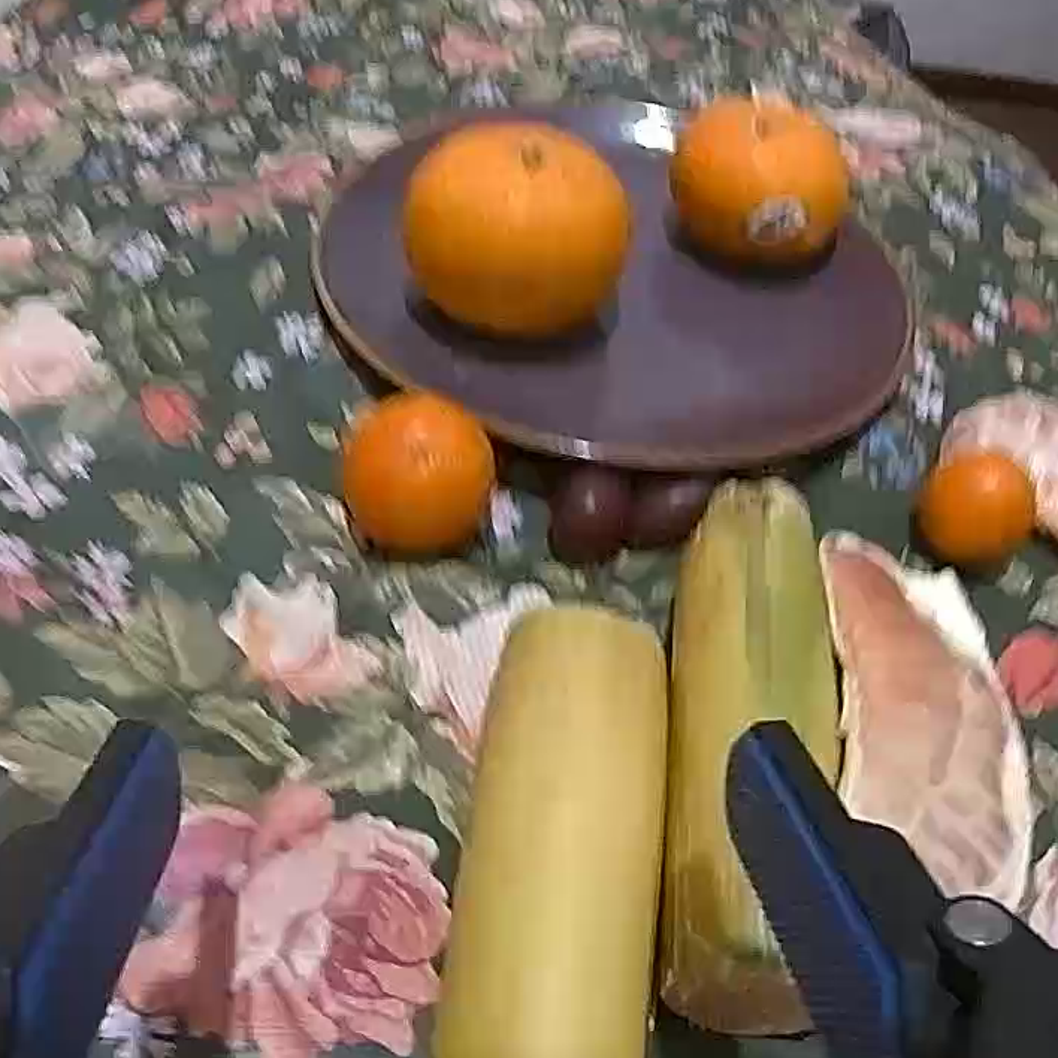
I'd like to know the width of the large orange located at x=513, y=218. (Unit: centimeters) 6.3 cm.
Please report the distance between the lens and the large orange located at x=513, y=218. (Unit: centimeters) 23.8 cm.
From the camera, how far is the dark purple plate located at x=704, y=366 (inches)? 10.5 in.
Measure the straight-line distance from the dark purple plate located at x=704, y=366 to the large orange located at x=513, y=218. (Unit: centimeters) 7.5 cm.
